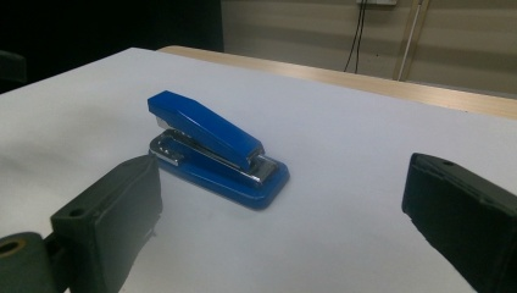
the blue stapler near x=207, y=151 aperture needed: 0.058 m
